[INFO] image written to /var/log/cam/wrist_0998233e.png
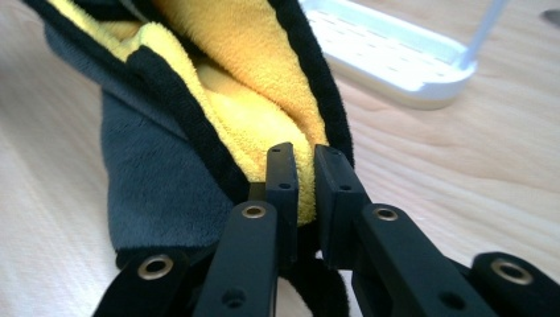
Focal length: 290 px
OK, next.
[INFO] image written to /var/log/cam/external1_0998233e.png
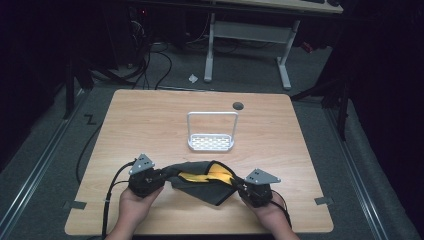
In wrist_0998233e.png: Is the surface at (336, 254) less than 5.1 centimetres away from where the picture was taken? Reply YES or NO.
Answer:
NO
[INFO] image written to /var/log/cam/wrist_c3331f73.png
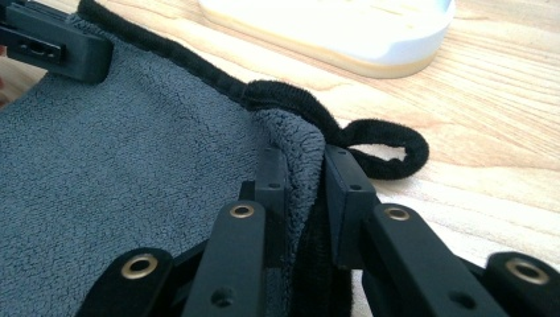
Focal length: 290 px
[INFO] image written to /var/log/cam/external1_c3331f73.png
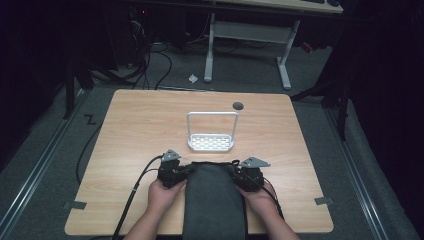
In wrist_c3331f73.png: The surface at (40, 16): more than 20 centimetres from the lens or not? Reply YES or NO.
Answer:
NO
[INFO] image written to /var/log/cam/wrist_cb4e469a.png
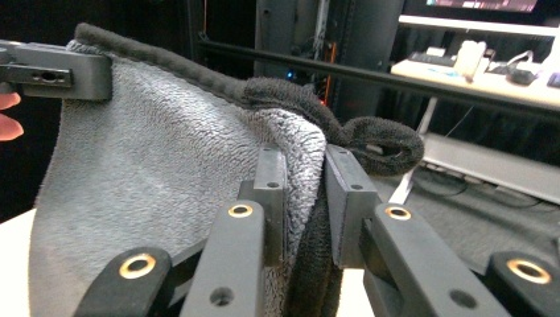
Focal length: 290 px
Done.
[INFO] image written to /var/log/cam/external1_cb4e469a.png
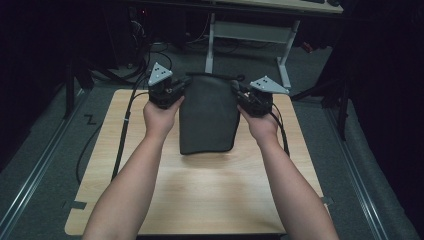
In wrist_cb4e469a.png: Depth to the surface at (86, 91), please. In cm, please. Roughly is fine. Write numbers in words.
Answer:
fifteen centimetres
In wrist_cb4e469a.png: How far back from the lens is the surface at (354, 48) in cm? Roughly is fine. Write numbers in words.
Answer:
one hundred fifty-one centimetres
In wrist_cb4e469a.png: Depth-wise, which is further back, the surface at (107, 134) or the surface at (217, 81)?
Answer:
the surface at (107, 134)
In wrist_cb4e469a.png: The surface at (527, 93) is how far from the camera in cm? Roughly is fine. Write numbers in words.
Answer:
eighty-five centimetres
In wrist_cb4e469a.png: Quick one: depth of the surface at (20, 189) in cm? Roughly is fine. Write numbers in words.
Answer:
one hundred four centimetres
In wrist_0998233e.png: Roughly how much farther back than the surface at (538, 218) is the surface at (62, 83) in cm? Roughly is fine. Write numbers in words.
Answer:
seven centimetres
